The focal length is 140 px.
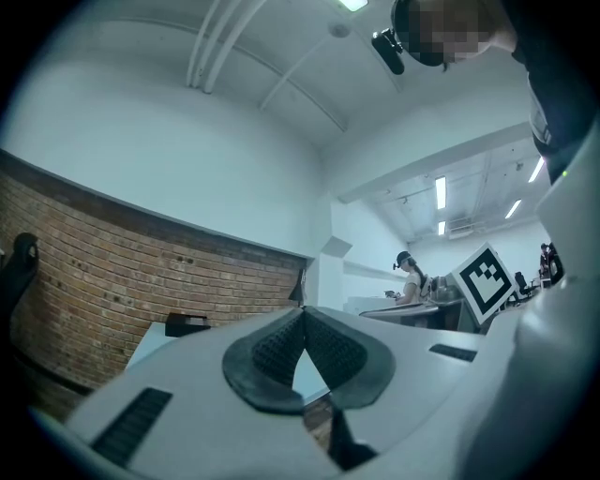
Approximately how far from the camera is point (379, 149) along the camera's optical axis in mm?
1264

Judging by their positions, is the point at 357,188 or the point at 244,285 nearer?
the point at 244,285

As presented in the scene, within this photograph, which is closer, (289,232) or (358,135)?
(289,232)

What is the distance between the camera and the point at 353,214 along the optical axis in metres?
2.26

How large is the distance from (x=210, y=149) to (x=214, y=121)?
36.5 centimetres

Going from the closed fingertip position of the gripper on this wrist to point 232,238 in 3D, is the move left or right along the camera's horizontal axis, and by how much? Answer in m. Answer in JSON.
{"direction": "left", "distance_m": 0.530}

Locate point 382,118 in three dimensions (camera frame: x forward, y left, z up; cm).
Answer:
(127.9, -96.9, 145.3)

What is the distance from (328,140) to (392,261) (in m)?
3.05

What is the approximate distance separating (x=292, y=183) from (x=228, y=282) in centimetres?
112.4

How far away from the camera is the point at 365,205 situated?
269.8cm

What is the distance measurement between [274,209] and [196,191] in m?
0.63

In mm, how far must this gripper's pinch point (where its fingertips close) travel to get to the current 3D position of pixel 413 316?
124

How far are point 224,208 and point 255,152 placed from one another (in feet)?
2.22

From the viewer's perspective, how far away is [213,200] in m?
0.88

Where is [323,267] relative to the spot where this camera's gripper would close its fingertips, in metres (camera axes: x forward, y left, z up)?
(1.289, -0.211, -0.247)

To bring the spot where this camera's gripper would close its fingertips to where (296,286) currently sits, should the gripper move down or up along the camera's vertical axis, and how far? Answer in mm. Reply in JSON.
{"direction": "down", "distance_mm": 322}

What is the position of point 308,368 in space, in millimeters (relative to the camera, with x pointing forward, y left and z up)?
(501, -30, -590)

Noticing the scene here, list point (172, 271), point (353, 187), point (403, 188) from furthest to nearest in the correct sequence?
point (403, 188) → point (353, 187) → point (172, 271)

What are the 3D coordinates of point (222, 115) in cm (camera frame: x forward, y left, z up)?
(101.2, 77.3, 119.0)

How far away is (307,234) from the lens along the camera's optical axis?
1439mm

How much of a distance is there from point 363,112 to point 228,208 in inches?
86.00

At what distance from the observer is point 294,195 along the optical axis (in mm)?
1431

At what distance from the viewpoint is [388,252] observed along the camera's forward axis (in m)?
3.07

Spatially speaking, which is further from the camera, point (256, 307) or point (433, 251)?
point (433, 251)

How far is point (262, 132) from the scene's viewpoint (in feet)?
4.31

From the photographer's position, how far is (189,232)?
847 millimetres

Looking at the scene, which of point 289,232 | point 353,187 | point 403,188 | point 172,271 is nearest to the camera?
point 172,271
